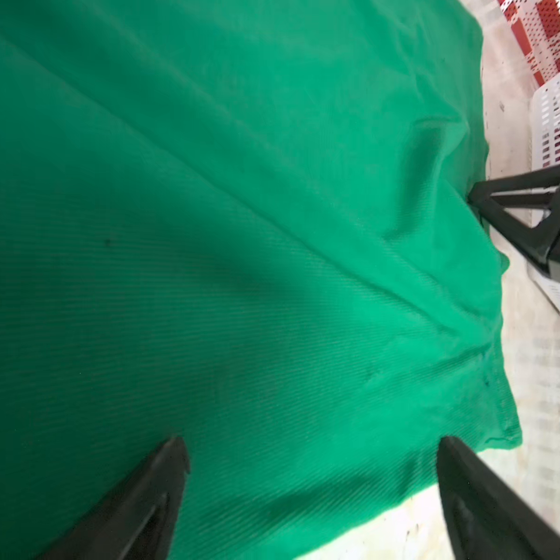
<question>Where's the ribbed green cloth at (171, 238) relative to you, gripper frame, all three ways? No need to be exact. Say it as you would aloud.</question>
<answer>left: forty-five millimetres, up: fifty-two millimetres, forward: thirty-eight millimetres</answer>
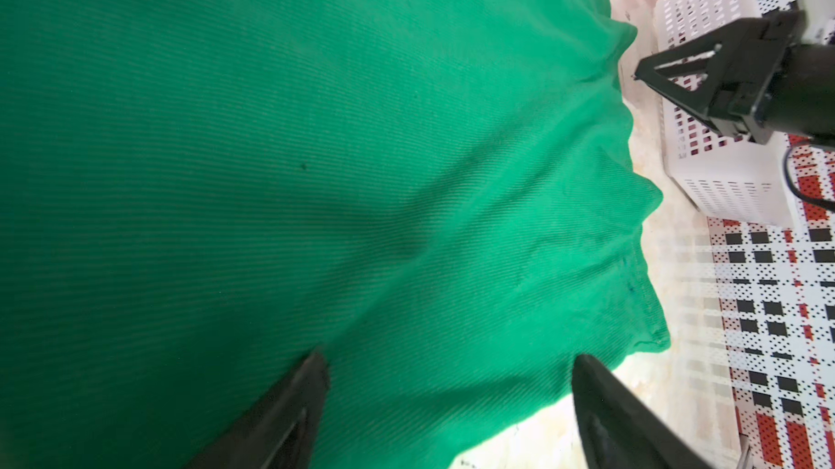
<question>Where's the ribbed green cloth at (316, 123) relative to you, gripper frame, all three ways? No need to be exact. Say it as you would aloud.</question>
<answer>left: forty-four millimetres, up: sixty-one millimetres, forward: forty-six millimetres</answer>
